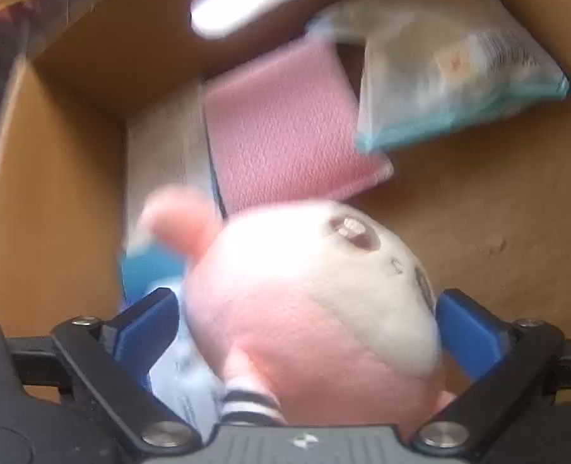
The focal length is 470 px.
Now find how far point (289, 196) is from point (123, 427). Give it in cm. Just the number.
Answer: 14.5
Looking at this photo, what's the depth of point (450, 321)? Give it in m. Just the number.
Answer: 0.111
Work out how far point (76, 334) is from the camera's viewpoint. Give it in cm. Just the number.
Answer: 8.5
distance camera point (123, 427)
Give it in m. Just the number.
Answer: 0.061
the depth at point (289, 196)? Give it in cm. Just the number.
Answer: 19.7
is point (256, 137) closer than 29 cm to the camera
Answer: Yes.
